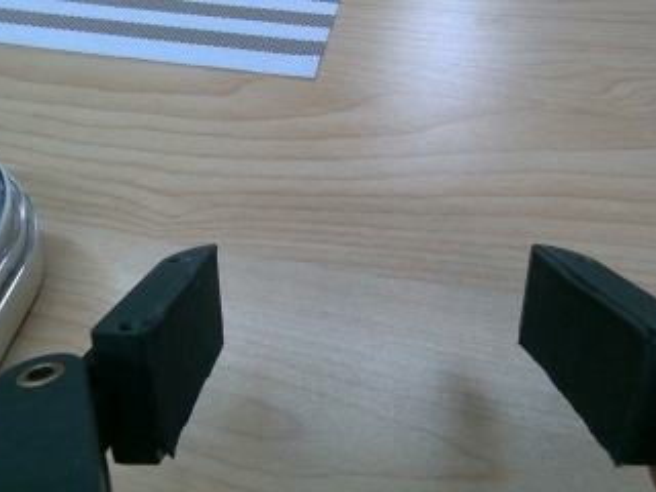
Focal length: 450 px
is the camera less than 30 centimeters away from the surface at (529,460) Yes
